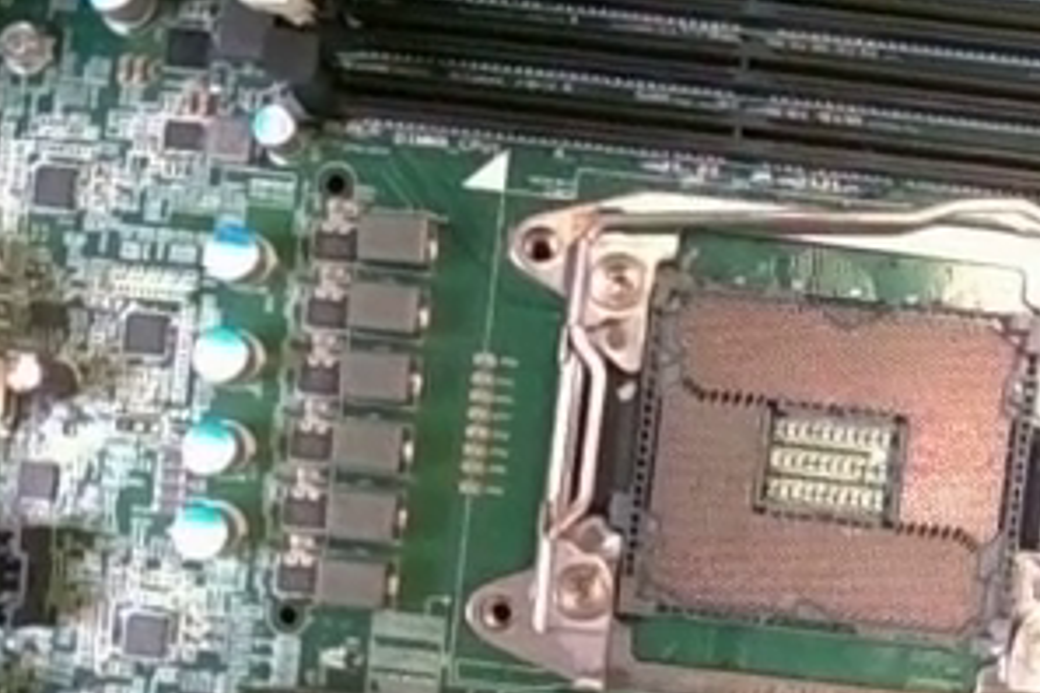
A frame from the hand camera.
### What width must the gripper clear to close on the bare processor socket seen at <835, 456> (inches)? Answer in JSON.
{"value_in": 2.2}

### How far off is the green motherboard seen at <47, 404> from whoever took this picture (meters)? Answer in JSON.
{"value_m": 0.211}

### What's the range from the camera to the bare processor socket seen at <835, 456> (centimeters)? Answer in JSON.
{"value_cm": 20.8}

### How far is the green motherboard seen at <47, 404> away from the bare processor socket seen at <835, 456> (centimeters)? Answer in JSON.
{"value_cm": 12.1}

